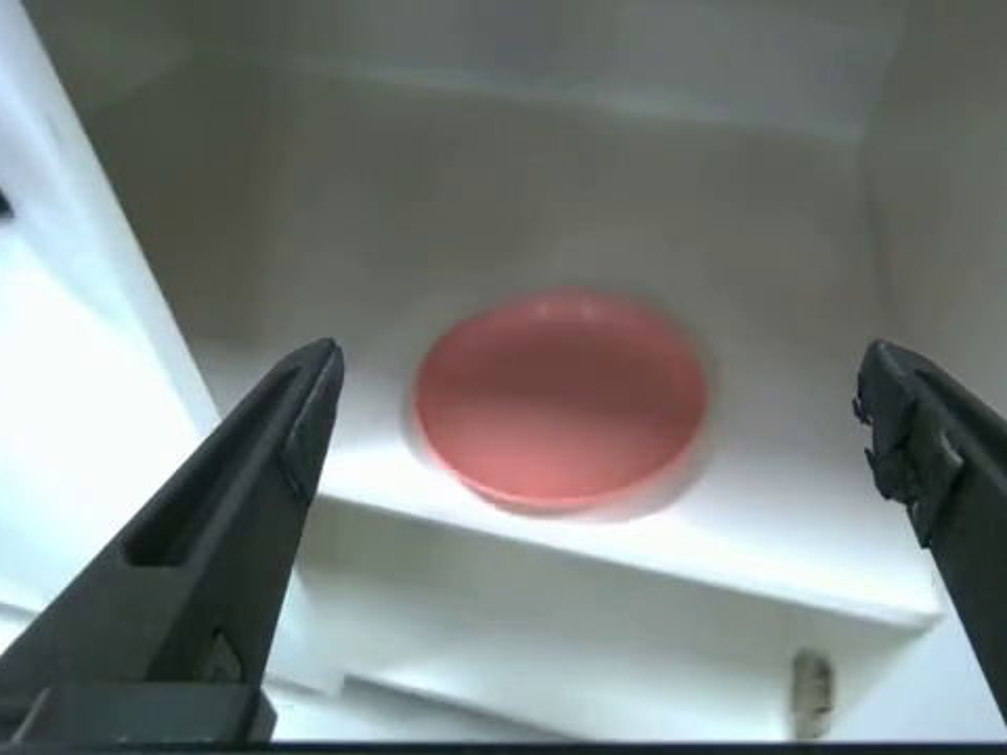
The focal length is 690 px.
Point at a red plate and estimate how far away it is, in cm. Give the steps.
Position in the image: (561, 399)
Endpoints: (412, 402), (708, 402)
Span in the image = 708 - 412 = 296 px
True span ≈ 16.9 cm
Depth = focal length × true span / span in the image = 690 × 16.9 / 296 = 39.4 cm
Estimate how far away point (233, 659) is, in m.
0.083
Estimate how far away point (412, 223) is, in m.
0.544
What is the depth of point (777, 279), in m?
0.498
